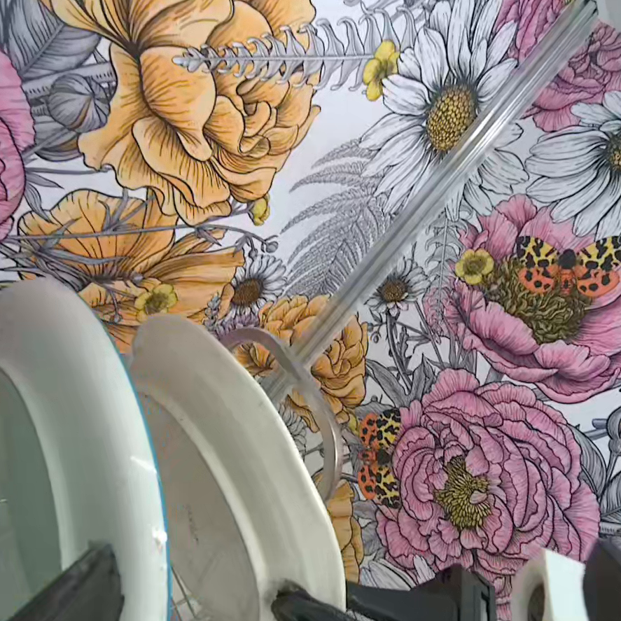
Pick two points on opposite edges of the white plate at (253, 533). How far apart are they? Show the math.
Physical size: about 13.9 cm
Edges: (145, 320), (276, 595)
Size in pixels = sqrt((276 - 145)^2 + (595 - 320)^2) = 305 px
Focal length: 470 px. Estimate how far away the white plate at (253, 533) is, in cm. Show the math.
Distance from the camera = focal length * physical size / size in pixels = 470 * 13.9 / 305 = 21.4 cm
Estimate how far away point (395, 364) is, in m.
0.841
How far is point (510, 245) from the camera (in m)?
0.760
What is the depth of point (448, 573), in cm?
24.6
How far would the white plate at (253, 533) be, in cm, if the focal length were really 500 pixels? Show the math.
Distance from the camera = focal length * physical size / size in pixels = 500 * 13.9 / 305 = 22.8 cm
